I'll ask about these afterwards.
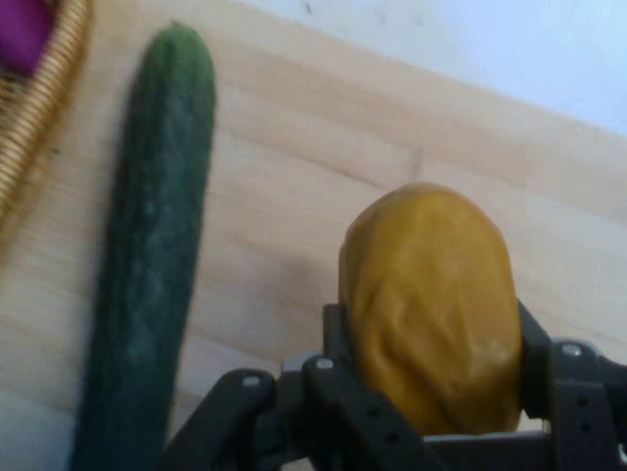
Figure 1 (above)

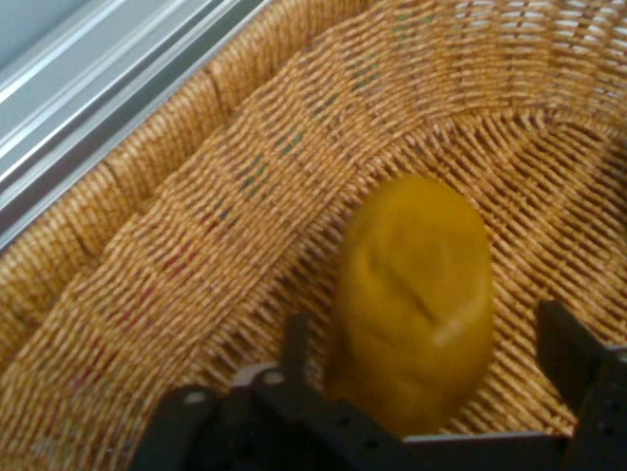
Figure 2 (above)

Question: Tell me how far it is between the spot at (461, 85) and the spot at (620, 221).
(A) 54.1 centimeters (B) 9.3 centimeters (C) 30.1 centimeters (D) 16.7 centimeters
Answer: (B) 9.3 centimeters

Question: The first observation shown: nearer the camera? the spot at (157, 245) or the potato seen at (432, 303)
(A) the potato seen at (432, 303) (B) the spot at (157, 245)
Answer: (A) the potato seen at (432, 303)

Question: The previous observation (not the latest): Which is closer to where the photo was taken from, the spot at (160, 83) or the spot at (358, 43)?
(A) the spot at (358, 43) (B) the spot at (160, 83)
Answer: (B) the spot at (160, 83)

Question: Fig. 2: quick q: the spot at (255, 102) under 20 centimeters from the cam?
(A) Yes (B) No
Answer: (B) No

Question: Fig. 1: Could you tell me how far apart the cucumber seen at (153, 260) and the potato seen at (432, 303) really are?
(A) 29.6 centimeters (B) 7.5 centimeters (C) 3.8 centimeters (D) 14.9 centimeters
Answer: (D) 14.9 centimeters

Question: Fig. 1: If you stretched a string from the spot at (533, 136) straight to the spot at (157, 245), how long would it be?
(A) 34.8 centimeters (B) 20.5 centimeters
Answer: (B) 20.5 centimeters

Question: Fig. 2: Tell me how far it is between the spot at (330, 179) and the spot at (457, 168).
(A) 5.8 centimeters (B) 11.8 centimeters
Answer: (A) 5.8 centimeters

